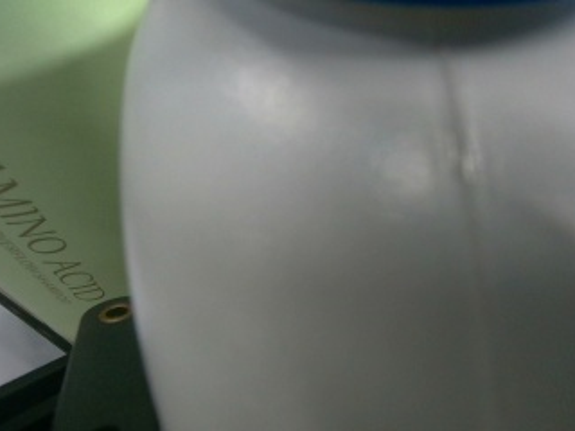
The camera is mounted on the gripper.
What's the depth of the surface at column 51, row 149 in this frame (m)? 0.08
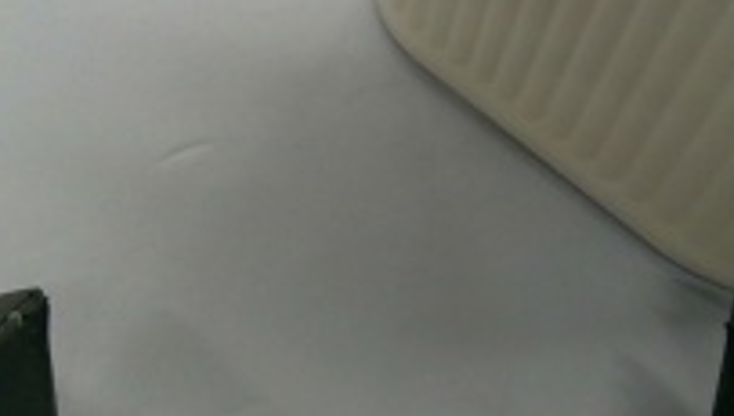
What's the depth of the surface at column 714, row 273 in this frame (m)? 0.11
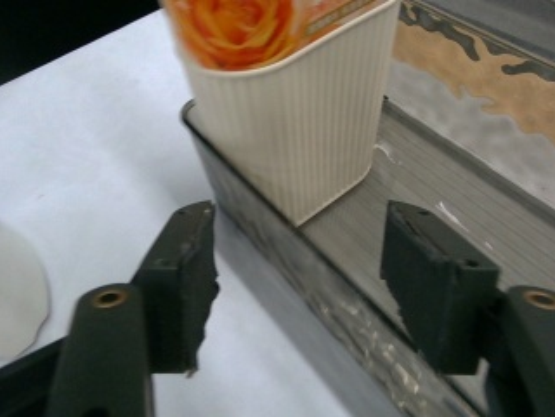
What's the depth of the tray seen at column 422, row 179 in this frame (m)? 0.24
